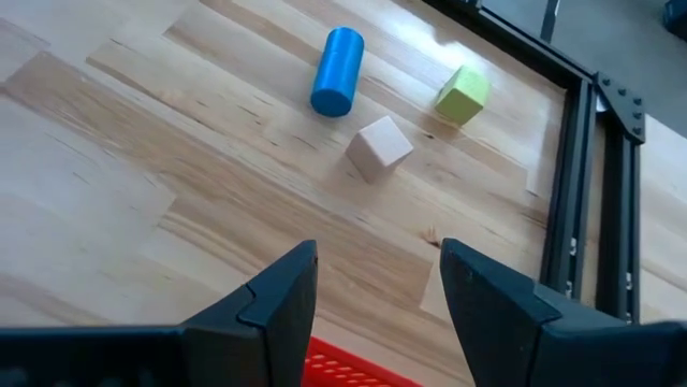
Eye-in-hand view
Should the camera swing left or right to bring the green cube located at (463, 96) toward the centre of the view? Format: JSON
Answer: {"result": "right"}
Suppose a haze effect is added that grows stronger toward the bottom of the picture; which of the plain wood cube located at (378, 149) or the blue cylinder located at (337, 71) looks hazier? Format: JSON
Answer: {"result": "the plain wood cube"}
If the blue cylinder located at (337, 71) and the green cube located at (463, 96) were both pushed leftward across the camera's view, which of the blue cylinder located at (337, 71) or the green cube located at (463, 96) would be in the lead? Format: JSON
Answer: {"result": "the blue cylinder"}
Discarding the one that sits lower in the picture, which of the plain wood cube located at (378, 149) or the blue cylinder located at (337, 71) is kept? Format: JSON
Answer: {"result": "the blue cylinder"}
